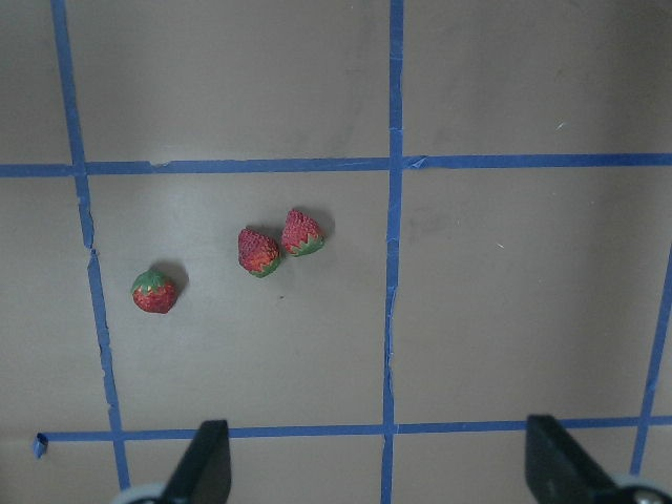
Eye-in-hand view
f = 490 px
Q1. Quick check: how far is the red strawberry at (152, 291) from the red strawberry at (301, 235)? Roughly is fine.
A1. approx 0.12 m

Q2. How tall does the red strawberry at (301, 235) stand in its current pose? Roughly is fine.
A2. It stands 0.03 m high.

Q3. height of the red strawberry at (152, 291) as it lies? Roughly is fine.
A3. It's 0.03 m tall.

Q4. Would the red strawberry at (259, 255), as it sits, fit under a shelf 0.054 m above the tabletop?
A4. Yes.

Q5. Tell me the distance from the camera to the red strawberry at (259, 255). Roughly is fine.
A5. About 0.37 m from the camera.

